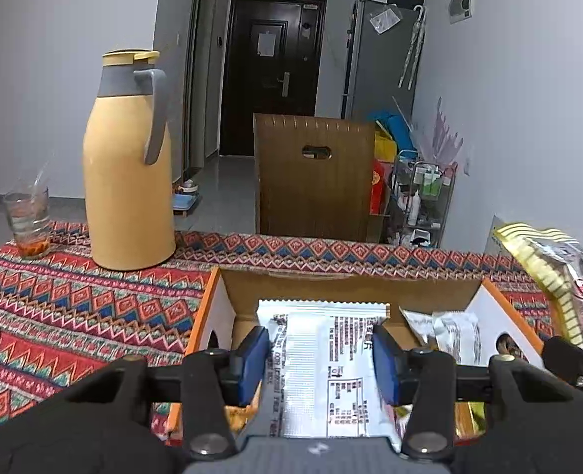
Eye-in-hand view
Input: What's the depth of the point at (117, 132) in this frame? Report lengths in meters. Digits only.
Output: 0.45
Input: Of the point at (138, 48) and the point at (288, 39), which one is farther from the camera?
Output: point at (288, 39)
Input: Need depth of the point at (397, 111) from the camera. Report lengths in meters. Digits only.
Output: 2.82
